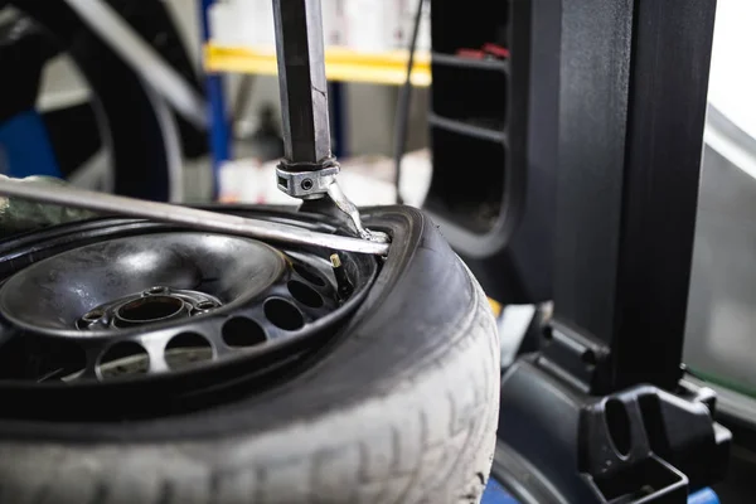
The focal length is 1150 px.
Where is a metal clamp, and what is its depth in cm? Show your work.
Location: (305, 180)
Opposite edges: (276, 179), (335, 179)
Size in the image = 335 - 276 = 59 px
True size ≈ 5.8 cm
Distance from the camera = focal length × true size / size in the image = 1150 × 5.8 / 59 = 113.1 cm
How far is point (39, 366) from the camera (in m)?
1.07
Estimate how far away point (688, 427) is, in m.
1.40
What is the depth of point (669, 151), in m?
1.34
